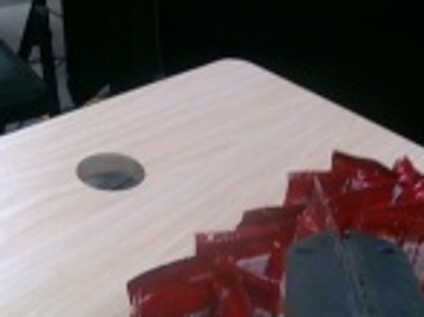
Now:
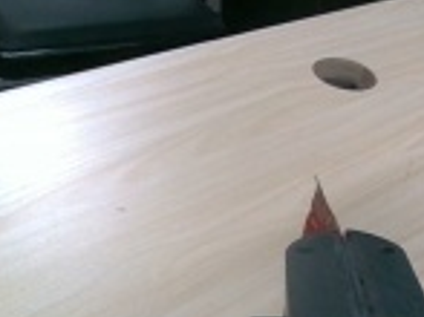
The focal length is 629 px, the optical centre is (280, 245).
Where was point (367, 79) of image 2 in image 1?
[138, 172]
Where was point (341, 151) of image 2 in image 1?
[94, 266]
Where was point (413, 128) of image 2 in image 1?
[177, 226]
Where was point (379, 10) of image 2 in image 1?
[162, 90]
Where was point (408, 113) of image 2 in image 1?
[174, 210]
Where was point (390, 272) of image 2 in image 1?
on the gripper
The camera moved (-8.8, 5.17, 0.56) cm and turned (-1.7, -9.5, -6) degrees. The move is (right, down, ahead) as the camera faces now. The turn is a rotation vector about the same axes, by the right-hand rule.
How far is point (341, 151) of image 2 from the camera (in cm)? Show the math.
Same point in image 1: (94, 266)
Lens distortion: small
Corrected for the turn = (94, 266) rotated by (1.7, 9.5, 6) degrees = (203, 233)
Disparity in x = 203 − 341 = -138 px
Pixels from centre = 203 − 280 = -77 px
Depth = (focal length × move right − pixels from centre × move ahead) / disparity = (629 × (-8.8) − (-77) × 0.56) / (-138) = (-5535.2 − (-43.12)) / (-138) = -5492.08 / (-138) = 39.8 cm
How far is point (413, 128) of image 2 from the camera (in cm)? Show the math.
Same point in image 1: (177, 226)
Lens distortion: small
Corrected for the turn = (177, 226) rotated by (1.7, 9.5, 6) degrees = (285, 203)
Disparity in x = 285 − 413 = -128 px
Pixels from centre = 285 − 280 = 5 px
Depth = (focal length × move right − pixels from centre × move ahead) / disparity = (629 × (-8.8) − 5 × 0.56) / (-128) = (-5535.2 − 2.8) / (-128) = -5538 / (-128) = 43.3 cm
